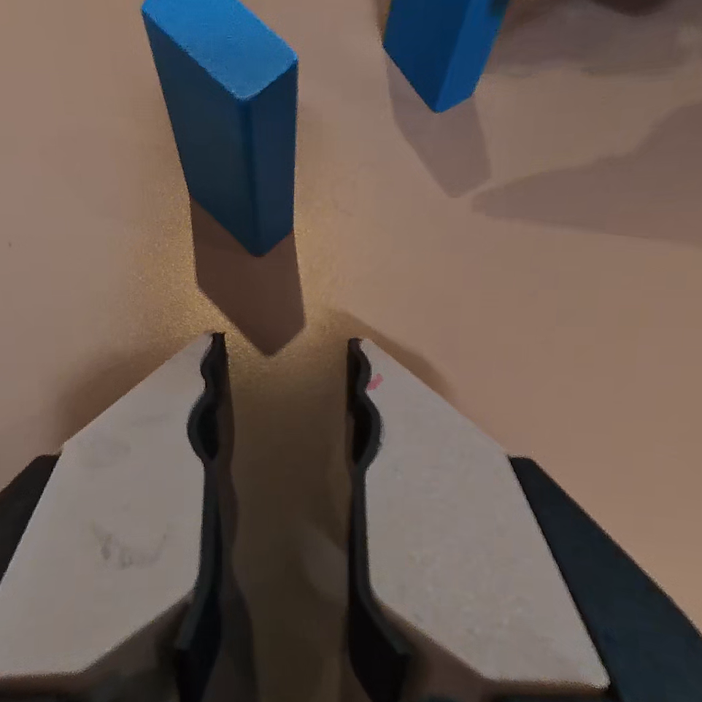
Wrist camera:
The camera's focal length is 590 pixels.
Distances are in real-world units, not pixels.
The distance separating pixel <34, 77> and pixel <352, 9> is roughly 3.9 in.
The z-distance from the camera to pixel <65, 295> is 6.0 in.
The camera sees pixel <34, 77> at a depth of 6.8 in.
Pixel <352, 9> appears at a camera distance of 7.5 in.
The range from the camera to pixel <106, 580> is 2.7 in.
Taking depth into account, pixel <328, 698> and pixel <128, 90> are 6.9 in apart.
